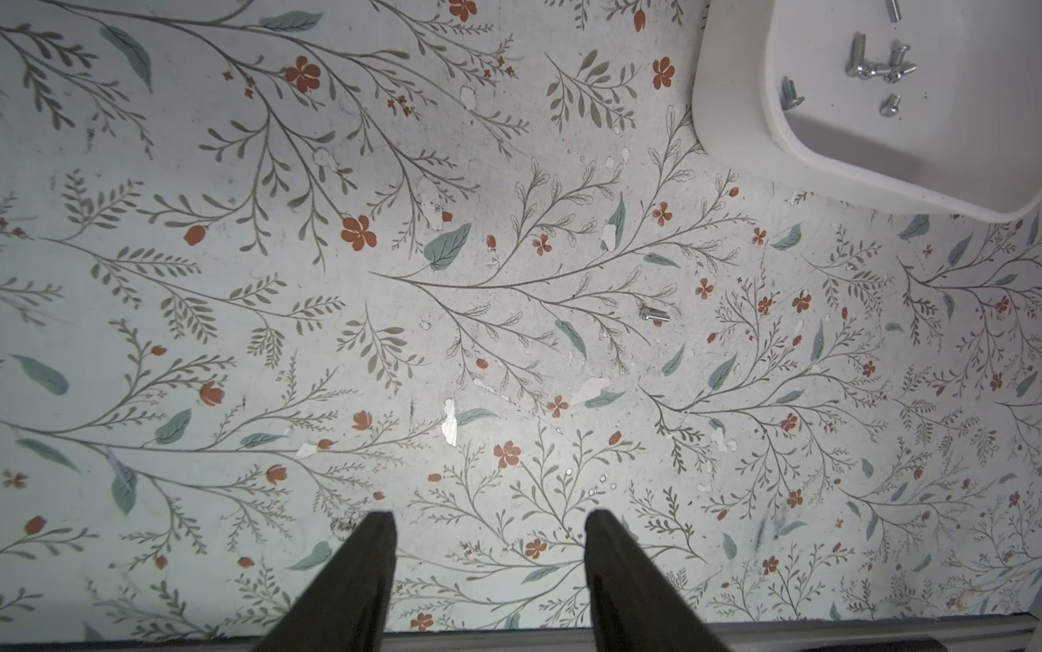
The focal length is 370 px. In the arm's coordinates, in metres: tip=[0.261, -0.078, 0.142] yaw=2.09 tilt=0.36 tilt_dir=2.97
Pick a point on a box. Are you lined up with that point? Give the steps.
Box: pixel (728, 114)
Spot straight below the gripper: (445, 366)
Offset right in the picture ≈ 0.158 m
Offset up in the picture ≈ 0.135 m
Picture right, in the arm's axes = (cos(yaw), sin(yaw)) = (cos(2.09), sin(2.09)) = (-0.496, 0.868)
Picture up, in the arm's axes = (-sin(yaw), cos(yaw)) = (-0.868, -0.496)
Move = offset right × picture right + offset up × picture up = 0.158 × (-0.496, 0.868) + 0.135 × (-0.868, -0.496) = (-0.196, 0.070) m
New position = tip + move = (0.261, -0.078) + (-0.196, 0.070) = (0.065, -0.008) m
Distance to move = √((-0.196)² + 0.070²) = 0.208 m
Lined up (within 0.02 m)? 0.208 ≥ 0.02, so no
